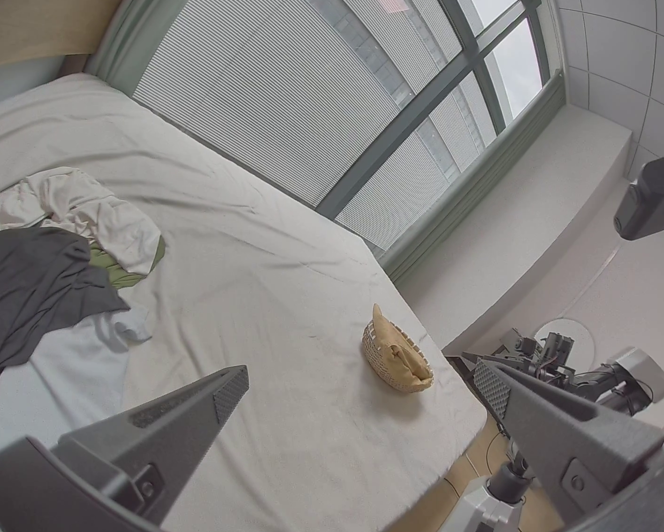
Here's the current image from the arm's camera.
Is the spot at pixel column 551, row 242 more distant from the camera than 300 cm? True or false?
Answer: False.
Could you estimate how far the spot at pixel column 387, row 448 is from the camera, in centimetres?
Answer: 48.1 cm.
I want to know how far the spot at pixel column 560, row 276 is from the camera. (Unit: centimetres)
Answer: 185.1 cm.
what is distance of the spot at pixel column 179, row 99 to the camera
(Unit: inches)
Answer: 36.4 in.
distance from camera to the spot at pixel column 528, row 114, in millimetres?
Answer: 1494 mm.
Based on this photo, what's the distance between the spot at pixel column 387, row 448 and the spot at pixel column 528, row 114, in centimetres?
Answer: 258.6 cm.
